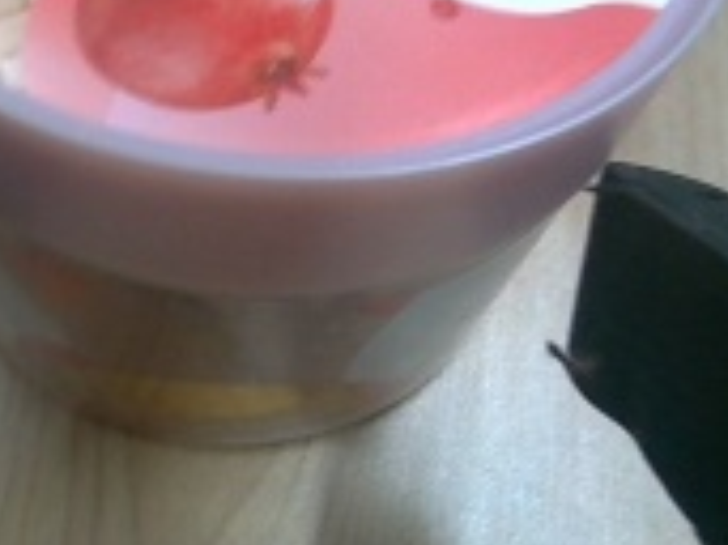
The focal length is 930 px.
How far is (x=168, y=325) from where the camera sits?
99 mm

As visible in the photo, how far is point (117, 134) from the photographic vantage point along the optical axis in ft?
0.244

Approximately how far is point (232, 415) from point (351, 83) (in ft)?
0.177

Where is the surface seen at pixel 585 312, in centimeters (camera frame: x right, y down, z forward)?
(2.3, 0.4, 10.6)

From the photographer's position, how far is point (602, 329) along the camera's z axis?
4.06 inches

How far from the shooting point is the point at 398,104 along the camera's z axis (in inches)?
3.31

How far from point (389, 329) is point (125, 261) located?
1.37 inches

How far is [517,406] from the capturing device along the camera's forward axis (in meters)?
0.145

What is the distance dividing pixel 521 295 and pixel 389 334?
0.048 m

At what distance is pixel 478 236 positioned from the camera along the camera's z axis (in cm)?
8.7

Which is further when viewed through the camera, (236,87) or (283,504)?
(283,504)

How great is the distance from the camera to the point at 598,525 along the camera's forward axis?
139mm

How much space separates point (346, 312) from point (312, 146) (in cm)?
2.5

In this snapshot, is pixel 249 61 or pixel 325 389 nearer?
pixel 249 61

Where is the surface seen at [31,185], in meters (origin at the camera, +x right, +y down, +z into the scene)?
(-0.028, -0.007, 0.075)

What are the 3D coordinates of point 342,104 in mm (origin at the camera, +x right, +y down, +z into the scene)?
(-2, -15, 83)

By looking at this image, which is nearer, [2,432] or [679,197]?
[679,197]

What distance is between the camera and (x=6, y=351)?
0.416 ft

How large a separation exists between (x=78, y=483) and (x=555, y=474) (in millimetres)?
67

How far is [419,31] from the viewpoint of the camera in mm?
88
